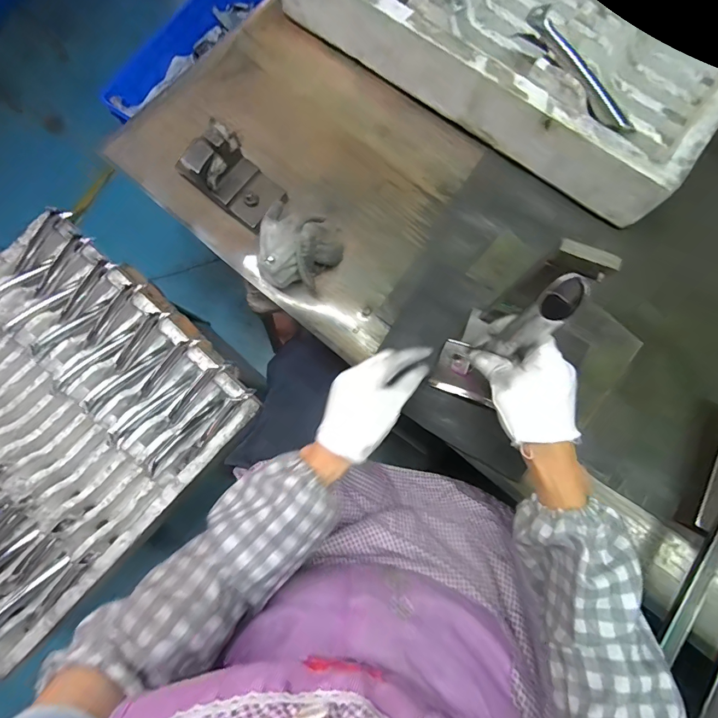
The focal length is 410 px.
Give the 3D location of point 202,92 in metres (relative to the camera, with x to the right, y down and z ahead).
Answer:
(-0.209, -0.356, 0.540)

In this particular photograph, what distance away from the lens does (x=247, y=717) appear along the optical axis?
0.232 metres

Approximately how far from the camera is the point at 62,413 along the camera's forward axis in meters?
0.724

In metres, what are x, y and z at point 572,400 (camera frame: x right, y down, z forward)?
(0.181, 0.035, 0.348)

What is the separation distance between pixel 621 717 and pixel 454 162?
56.9 centimetres

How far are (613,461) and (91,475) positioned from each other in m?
0.791

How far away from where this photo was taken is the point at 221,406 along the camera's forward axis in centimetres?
72.2

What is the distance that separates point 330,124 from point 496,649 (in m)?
0.625

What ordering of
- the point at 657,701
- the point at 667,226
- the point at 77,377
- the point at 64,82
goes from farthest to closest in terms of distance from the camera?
the point at 64,82 > the point at 77,377 > the point at 667,226 > the point at 657,701

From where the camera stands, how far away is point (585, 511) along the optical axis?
329mm

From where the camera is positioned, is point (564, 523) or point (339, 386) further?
point (339, 386)

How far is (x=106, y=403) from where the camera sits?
693 millimetres

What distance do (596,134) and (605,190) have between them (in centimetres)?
6.1

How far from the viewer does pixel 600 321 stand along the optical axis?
1.630 ft

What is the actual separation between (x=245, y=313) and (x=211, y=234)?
78.5cm

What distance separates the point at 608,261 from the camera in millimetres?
259

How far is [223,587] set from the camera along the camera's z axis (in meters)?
0.353

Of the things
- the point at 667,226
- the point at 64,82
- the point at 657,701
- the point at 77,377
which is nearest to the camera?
the point at 657,701

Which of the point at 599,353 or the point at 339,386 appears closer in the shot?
the point at 339,386

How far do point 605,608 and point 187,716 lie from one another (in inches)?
11.33

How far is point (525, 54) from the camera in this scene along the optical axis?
1.564 ft

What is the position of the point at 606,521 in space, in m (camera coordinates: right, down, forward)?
(0.202, 0.132, 0.335)

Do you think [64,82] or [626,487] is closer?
[626,487]
